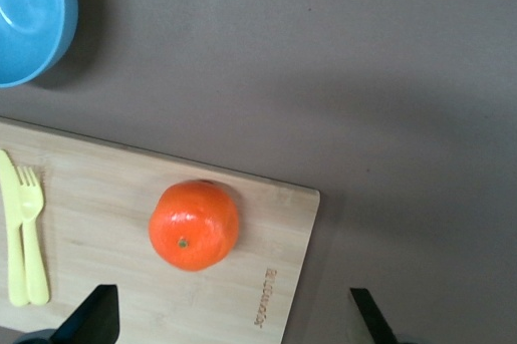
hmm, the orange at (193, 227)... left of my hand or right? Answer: left
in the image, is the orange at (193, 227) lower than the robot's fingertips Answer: no
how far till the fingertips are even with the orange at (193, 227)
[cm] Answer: 14.2
